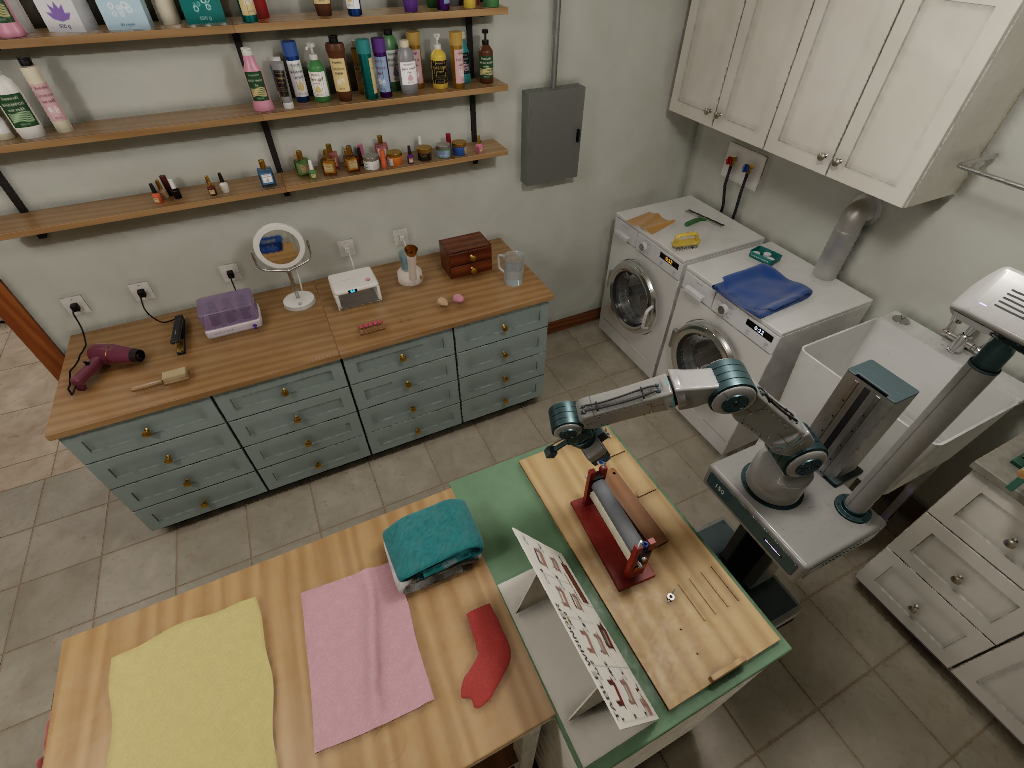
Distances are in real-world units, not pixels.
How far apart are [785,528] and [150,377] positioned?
224.5 cm

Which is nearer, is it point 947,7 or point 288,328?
point 947,7

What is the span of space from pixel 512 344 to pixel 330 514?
1.216 metres

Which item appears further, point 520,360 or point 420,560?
point 520,360

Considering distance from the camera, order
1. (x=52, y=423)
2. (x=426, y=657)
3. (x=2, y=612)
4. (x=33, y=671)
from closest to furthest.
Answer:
1. (x=426, y=657)
2. (x=52, y=423)
3. (x=33, y=671)
4. (x=2, y=612)

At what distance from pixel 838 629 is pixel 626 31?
2.801 metres

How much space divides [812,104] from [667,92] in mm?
891

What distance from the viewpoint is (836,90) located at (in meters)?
1.821

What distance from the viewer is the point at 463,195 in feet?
8.067

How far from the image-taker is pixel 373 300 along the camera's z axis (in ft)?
7.418

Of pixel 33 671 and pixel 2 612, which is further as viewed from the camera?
pixel 2 612

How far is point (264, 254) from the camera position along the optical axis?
204.3 centimetres

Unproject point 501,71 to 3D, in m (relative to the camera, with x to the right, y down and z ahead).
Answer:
(-0.047, -1.387, 2.163)

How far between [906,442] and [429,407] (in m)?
1.888

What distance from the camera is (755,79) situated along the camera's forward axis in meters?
2.094

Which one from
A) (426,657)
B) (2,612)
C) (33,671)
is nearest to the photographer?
(426,657)

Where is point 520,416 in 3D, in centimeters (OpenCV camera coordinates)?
(4.9, 18.9, 283.0)

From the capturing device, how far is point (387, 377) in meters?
2.215

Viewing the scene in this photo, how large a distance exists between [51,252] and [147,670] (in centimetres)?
166.5

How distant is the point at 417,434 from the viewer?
2.553 metres

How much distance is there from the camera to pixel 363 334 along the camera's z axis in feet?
6.830

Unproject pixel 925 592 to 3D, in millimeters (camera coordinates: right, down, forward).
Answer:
(1525, 769, 1797)

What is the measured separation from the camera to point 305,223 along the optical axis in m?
2.210
